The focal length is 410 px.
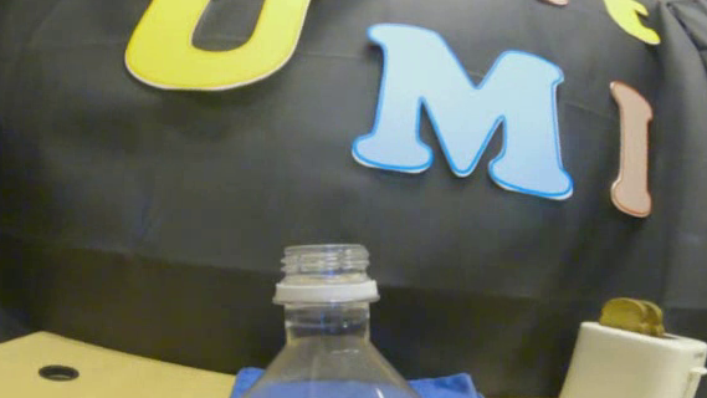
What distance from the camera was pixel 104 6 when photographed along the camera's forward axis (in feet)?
1.98

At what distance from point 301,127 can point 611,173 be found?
61.3 centimetres

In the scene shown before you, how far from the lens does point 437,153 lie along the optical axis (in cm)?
62.4

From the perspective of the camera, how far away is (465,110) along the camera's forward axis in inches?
25.38

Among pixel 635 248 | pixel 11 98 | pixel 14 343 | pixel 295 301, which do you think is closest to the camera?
pixel 295 301

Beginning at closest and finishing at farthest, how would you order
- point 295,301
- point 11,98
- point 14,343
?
1. point 295,301
2. point 14,343
3. point 11,98

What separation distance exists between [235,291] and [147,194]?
222 mm

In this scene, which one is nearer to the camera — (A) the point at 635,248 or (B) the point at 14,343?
(B) the point at 14,343

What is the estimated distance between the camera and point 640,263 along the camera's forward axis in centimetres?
67.3

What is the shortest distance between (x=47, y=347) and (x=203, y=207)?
405 millimetres

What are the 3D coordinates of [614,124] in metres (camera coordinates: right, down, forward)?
(0.563, -0.208, 0.716)

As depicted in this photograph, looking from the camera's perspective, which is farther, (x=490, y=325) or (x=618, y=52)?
(x=618, y=52)

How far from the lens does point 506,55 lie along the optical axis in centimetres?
68.8

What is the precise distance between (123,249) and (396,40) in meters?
0.60

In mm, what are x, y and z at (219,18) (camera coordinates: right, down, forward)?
(-229, -385, 627)

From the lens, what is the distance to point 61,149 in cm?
54.4

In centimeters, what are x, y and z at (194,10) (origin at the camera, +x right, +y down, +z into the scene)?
(-27.8, -41.4, 62.4)

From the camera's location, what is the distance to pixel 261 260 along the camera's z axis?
1.853 ft

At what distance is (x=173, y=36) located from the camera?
1.985 feet

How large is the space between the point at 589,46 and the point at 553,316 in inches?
27.15

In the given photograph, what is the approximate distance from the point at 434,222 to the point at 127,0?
2.495ft

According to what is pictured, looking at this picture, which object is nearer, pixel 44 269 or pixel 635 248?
pixel 44 269

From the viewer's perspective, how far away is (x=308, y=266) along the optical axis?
11.4 centimetres
